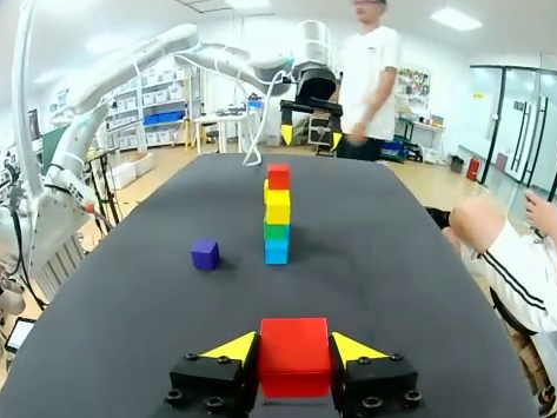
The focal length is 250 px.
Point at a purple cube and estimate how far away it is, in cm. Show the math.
Location: (205, 253)
Edge pixels: (205, 239), (205, 270)
Span in pixels = 270 − 239 = 31 px
Real span ≈ 4.3 cm
Depth = focal length × real span / span in pixels = 250 × 4.3 / 31 = 34.7 cm
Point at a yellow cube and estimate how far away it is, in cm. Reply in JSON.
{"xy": [278, 198], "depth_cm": 32.9}
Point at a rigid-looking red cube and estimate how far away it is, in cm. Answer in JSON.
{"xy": [293, 345], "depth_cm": 10.1}
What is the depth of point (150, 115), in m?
3.705
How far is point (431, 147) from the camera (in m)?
4.235
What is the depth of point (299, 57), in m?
0.452
